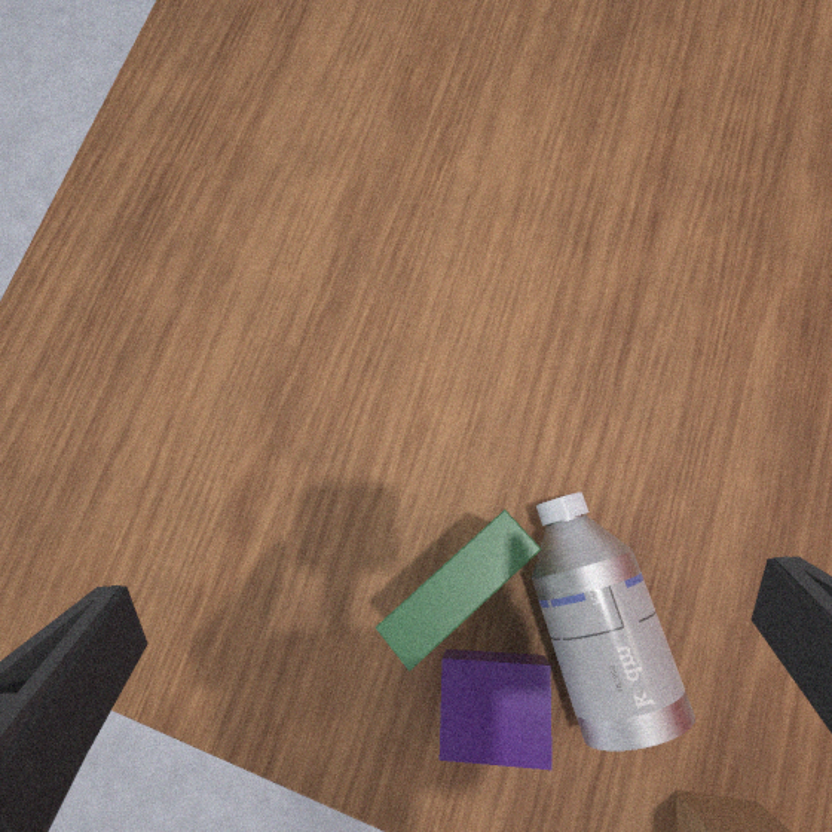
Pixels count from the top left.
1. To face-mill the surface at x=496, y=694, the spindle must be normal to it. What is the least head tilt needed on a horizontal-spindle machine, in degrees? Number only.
90
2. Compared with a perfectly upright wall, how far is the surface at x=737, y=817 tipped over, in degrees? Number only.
0
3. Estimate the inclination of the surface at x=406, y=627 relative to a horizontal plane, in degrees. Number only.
0
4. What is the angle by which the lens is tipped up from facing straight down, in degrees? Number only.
16
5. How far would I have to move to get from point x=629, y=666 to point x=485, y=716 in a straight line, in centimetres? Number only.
9
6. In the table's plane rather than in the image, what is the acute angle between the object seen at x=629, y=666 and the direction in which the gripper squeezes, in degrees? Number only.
77
